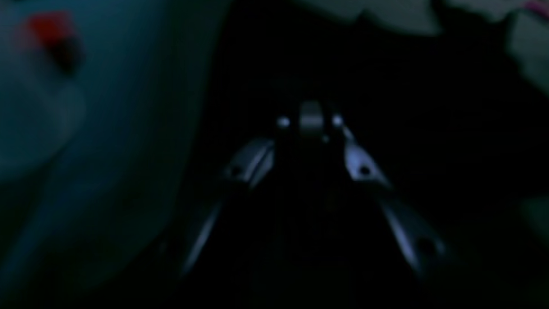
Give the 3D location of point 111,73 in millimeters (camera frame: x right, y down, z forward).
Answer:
(-148, -74, 296)

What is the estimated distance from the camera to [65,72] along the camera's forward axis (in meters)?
0.288

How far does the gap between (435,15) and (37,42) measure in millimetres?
496

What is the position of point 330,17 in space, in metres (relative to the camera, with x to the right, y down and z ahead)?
(0.076, -0.182, 0.398)

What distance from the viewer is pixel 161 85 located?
0.991 feet

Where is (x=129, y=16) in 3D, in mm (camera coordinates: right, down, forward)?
(-148, -143, 332)

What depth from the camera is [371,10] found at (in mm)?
422

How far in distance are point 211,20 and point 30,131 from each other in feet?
0.681

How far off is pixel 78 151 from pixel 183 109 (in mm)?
89

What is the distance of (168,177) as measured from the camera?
265 mm

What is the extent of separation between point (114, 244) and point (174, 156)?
8.0 centimetres

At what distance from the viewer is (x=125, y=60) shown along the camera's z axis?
1.003ft

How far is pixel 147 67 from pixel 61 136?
0.320 ft

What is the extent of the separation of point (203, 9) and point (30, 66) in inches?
7.44

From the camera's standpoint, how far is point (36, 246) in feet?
0.746

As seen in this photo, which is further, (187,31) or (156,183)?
(187,31)

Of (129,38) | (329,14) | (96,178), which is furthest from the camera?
(329,14)

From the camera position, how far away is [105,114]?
27.7 cm

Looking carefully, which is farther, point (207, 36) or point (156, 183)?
point (207, 36)

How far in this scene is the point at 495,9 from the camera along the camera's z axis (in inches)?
19.54

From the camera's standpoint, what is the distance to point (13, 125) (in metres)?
0.218

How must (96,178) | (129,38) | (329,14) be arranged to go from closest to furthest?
(96,178) → (129,38) → (329,14)

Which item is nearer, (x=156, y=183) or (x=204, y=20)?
(x=156, y=183)
